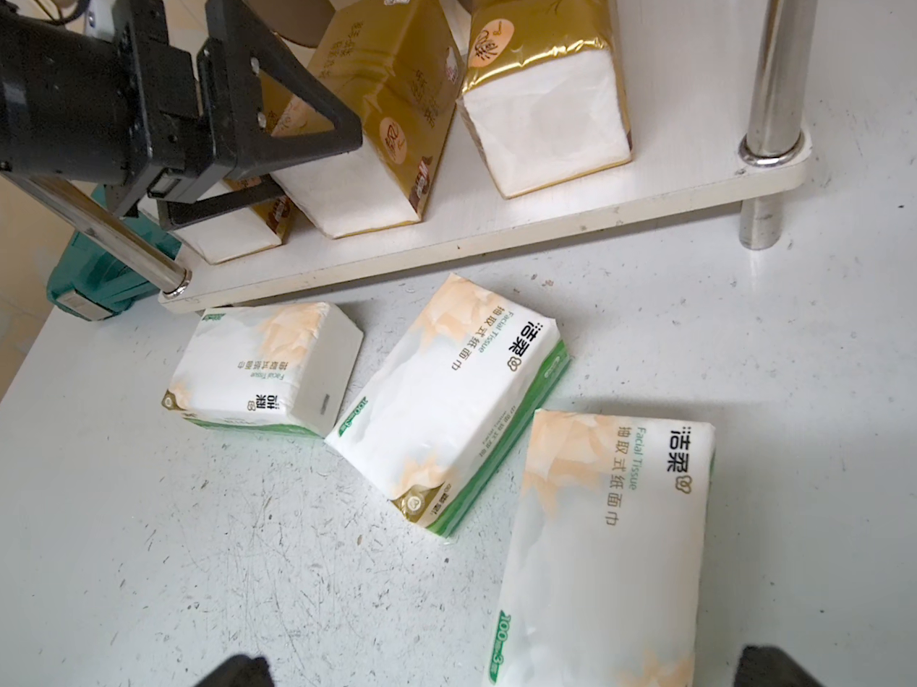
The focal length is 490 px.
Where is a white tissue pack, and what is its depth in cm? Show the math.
Position in the image: (590, 667)
Edge pixels: (502, 582), (698, 597)
Apparent size = √((698 - 502)² + (597 - 582)²) = 197 px
Actual size ≈ 8.5 cm
Distance from the camera = focal length × actual size / apparent size = 490 × 8.5 / 197 = 21.1 cm
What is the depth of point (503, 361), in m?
0.29
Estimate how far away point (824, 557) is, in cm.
23.9
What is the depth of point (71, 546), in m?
0.43
